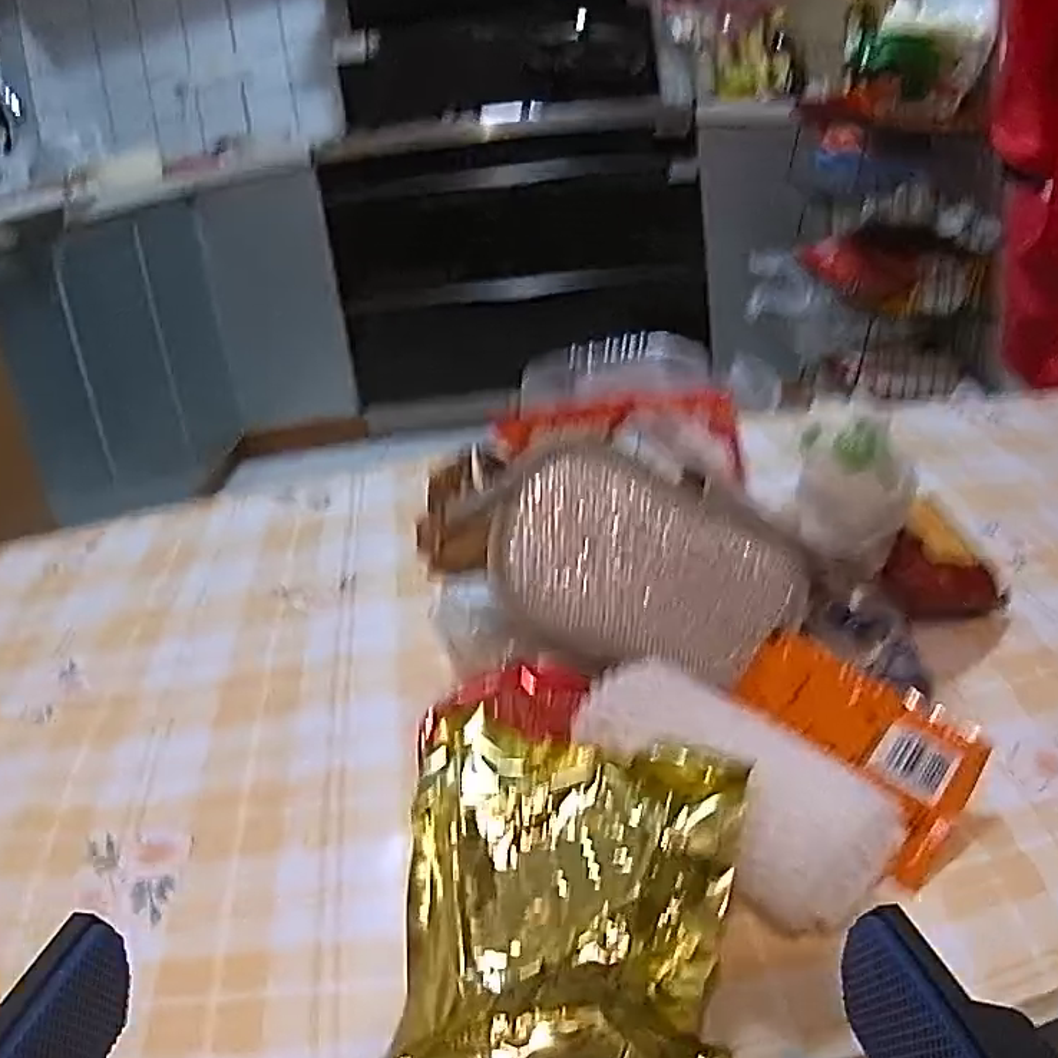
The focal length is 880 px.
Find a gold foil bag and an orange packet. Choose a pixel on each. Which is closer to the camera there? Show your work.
Gold foil bag: pixel (566, 870), depth ~ 27.8 cm
Orange packet: pixel (901, 740), depth ~ 34.9 cm
Comparison: 27.8 < 34.9
Closer to the camera: gold foil bag
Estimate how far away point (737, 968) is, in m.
0.301
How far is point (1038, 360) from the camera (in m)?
0.894
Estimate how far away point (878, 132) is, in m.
1.241
